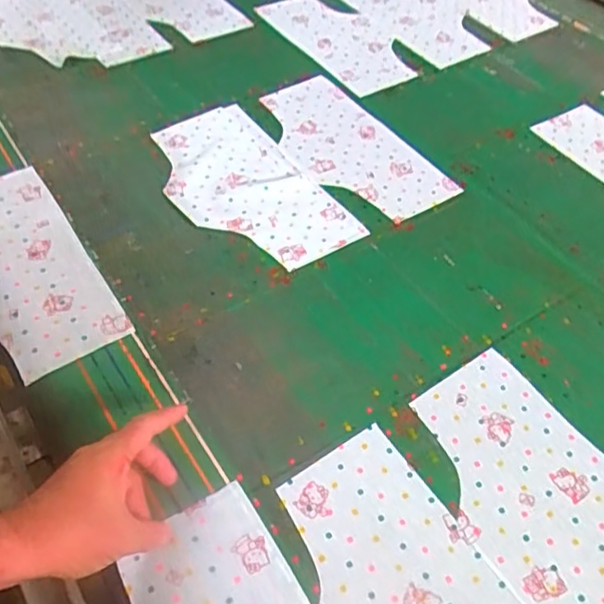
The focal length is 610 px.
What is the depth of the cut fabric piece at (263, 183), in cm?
80.9
